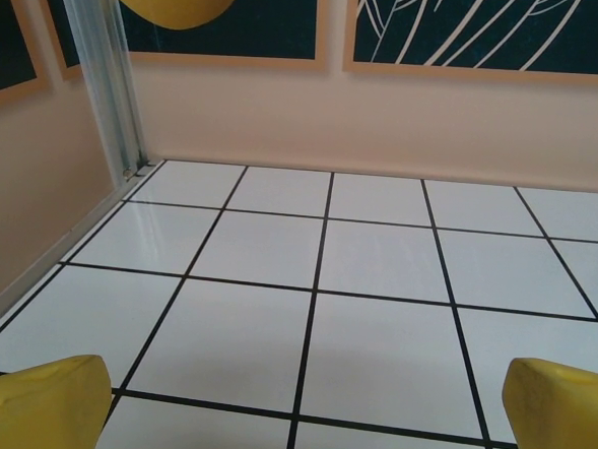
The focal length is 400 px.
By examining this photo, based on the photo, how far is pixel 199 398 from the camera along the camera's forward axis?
222 millimetres

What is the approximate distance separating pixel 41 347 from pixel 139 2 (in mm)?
371

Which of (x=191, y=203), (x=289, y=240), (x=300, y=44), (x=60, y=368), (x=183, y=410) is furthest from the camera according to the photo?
(x=300, y=44)

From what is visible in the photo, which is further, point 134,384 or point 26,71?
point 26,71

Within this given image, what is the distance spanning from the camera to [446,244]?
1.143 feet

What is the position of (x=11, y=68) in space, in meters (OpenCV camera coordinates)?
(-0.254, -0.138, 0.355)

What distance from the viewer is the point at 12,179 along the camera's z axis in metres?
0.354

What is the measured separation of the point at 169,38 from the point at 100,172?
173mm

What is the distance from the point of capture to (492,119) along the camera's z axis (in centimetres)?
44.6

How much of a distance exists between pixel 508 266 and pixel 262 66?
328mm

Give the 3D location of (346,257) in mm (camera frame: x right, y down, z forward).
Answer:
(39, 27, 331)

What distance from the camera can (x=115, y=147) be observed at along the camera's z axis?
48.2 centimetres

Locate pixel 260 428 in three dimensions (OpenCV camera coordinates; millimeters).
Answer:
(-20, 107, 208)

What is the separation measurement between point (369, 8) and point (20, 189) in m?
0.378

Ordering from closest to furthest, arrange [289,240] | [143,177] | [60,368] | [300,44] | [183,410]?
1. [60,368]
2. [183,410]
3. [289,240]
4. [300,44]
5. [143,177]

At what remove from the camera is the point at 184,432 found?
0.673 feet

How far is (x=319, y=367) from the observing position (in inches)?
9.47

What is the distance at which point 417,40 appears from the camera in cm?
41.9

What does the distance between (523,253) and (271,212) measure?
0.226m

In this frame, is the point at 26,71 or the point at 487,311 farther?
the point at 26,71

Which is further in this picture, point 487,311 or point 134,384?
point 487,311

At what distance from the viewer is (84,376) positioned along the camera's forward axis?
0.085 metres

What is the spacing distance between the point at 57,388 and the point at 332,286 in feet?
0.775
